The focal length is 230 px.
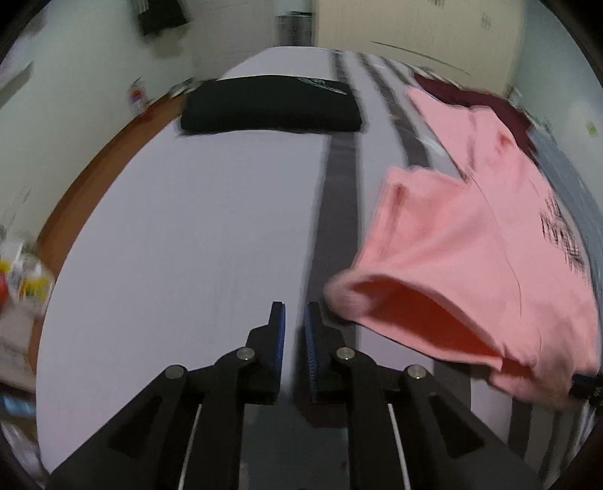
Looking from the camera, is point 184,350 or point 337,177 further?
point 337,177

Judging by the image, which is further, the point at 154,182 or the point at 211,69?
the point at 211,69

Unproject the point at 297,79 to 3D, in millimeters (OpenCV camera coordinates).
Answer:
(3, -305, 343)

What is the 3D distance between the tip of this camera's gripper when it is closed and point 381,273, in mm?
57

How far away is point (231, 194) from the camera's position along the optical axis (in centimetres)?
22.6

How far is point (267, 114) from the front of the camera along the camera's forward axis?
0.281 metres

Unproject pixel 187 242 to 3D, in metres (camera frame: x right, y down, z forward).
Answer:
(-0.098, -0.004, 0.194)

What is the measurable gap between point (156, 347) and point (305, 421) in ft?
0.395

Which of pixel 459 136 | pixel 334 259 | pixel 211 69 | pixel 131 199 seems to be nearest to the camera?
pixel 334 259

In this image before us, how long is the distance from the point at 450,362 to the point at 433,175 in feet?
0.669

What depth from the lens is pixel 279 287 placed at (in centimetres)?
17.3

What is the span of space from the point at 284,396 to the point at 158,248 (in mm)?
167

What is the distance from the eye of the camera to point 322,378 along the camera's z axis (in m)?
0.070

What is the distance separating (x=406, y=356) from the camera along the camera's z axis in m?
0.140

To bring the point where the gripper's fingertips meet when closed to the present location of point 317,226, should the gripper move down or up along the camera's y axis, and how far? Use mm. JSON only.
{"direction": "up", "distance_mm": 53}

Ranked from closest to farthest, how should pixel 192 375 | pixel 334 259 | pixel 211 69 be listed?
pixel 192 375
pixel 334 259
pixel 211 69

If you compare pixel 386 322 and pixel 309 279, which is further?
pixel 309 279

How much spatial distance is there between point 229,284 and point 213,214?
0.077 metres

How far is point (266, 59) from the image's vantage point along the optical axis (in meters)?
0.591

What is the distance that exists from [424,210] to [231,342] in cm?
20.8

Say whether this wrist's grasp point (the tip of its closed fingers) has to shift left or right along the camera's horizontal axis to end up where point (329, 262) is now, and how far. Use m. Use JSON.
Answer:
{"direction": "right", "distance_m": 0.028}

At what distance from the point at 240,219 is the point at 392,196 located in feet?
0.486

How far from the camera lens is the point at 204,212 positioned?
213 millimetres

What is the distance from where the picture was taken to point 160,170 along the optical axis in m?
0.254

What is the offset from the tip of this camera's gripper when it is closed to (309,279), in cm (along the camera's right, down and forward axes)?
(1.1, -0.9, 4.6)

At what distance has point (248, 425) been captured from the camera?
0.382 ft

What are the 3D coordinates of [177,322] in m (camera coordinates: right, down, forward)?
(-0.090, 0.058, 0.155)
